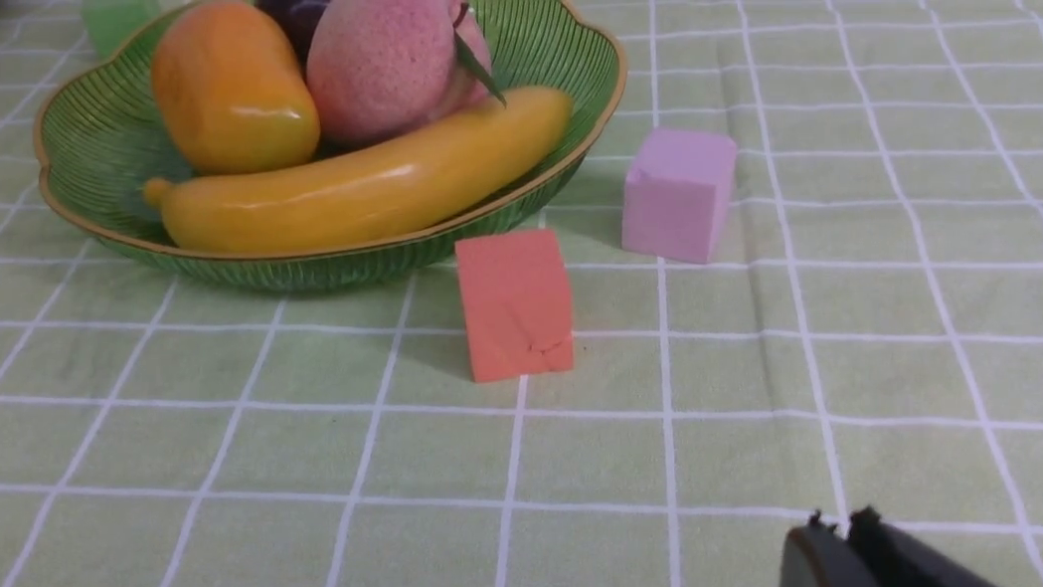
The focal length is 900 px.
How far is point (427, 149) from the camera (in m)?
0.352
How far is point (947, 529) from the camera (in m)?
0.254
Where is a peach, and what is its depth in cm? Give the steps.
Location: (390, 81)
Edge pixels: (305, 73), (470, 73)
Size in the image = 470 − 305 = 165 px
Physical size ≈ 6.8 cm
Distance = focal length × physical size / size in the image = 900 × 6.8 / 165 = 37.1 cm
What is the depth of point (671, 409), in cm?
29.5
